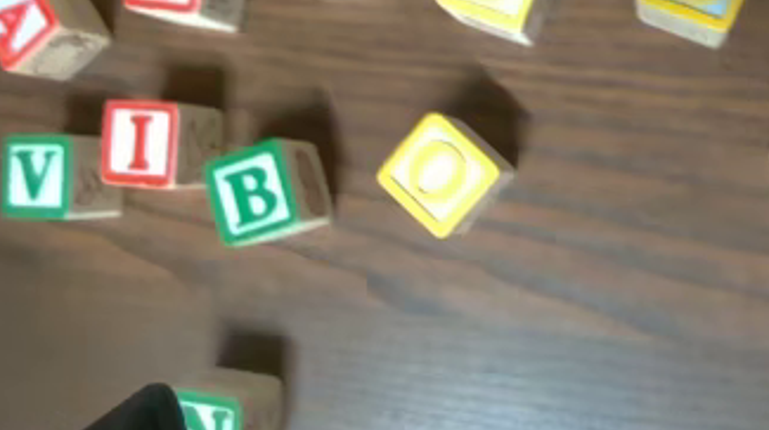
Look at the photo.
[request] Assess: is the green-faced block located at (268, 183) too wide for a finger spread of 8 cm? Return a boolean.
[reply] False
[request] answer left or right: which way must the green-faced block located at (268, 183) move to be horizontally centred in the image?
[reply] Right
